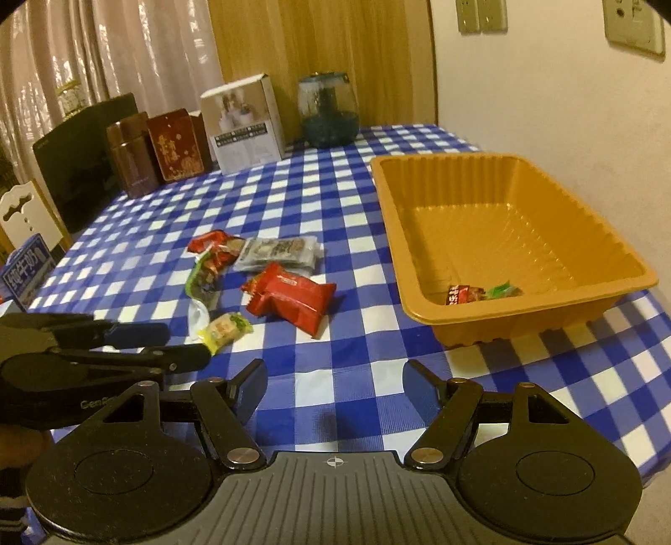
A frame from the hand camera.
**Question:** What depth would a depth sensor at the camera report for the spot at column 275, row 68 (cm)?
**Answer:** 58.1

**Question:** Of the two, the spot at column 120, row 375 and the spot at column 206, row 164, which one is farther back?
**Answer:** spot at column 206, row 164

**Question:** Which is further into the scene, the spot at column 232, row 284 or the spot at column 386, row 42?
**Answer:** spot at column 386, row 42

